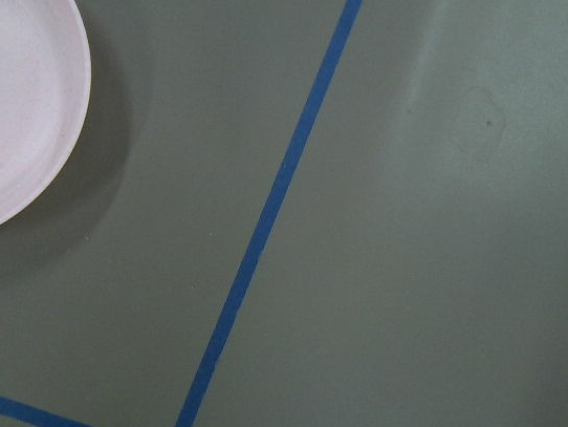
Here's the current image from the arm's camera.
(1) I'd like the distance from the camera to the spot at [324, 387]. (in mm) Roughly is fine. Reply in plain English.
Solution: The spot at [324, 387] sits about 316 mm away.
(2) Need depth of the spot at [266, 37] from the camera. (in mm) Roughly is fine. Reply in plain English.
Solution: I'd estimate 321 mm.
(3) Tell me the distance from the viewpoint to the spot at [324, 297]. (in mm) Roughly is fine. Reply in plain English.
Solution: Roughly 318 mm.
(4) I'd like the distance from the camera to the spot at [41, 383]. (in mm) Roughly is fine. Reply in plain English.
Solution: 296 mm or so.
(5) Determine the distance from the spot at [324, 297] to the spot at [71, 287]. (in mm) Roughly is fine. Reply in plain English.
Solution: ~157 mm
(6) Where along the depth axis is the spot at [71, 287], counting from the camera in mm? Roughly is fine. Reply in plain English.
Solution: Close to 300 mm.
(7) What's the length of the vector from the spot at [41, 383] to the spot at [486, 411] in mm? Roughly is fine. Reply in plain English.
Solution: Straight line: 290 mm.
